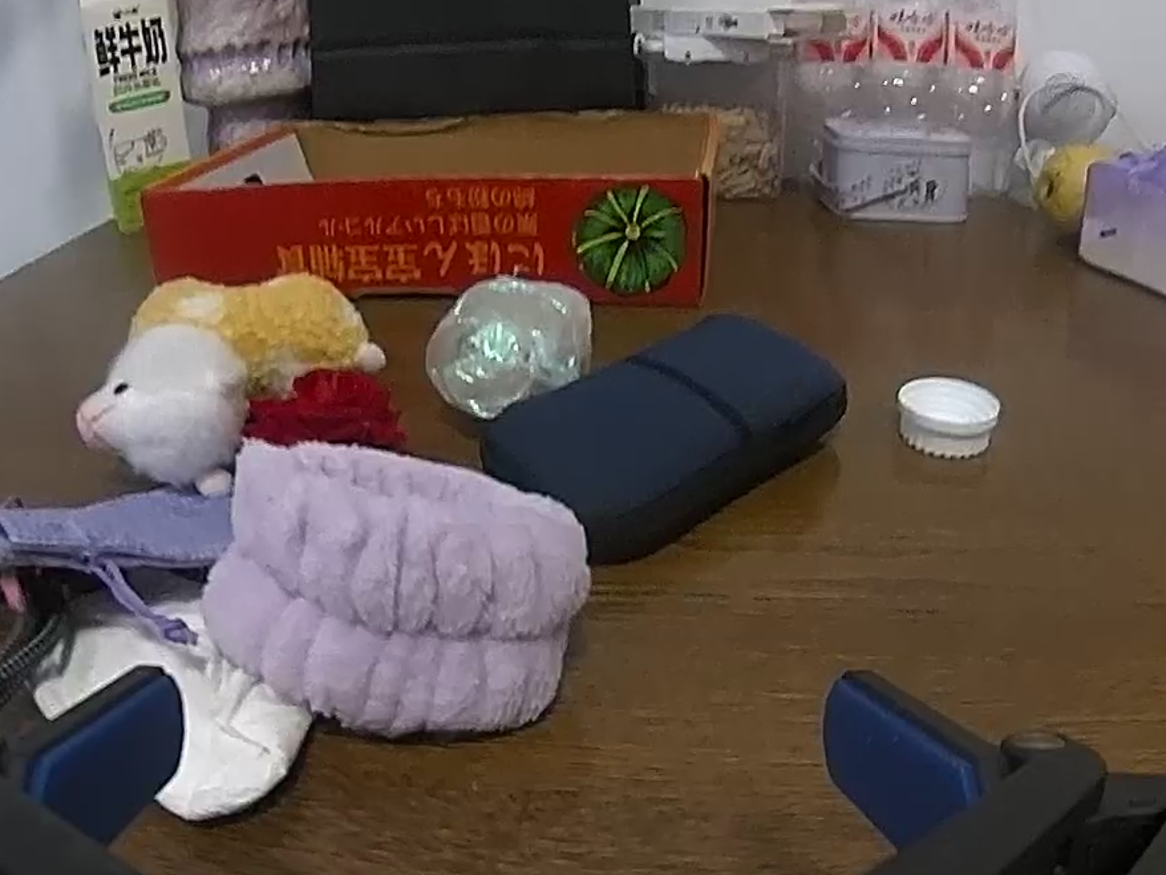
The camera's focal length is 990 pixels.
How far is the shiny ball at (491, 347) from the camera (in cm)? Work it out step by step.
Physical span: about 6.6 cm
Opposite edges: (429, 377), (588, 302)
Span in the image = sqrt((588 - 429)^2 + (377 - 302)^2) = 176 px
Distance = focal length * physical span / span in the image = 990 * 6.6 / 176 = 37.1 cm
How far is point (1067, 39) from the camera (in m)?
0.686
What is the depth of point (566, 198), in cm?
49.4
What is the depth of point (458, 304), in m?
0.375
